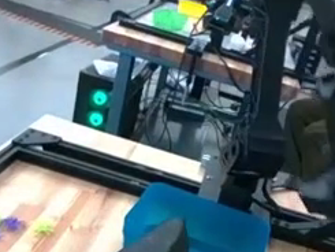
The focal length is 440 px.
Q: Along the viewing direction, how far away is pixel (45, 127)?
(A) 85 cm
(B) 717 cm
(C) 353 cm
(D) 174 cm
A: A
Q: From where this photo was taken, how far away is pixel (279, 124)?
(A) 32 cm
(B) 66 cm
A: B
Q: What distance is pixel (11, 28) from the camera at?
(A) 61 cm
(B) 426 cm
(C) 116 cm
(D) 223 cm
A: B
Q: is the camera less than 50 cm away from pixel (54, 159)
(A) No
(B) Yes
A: A
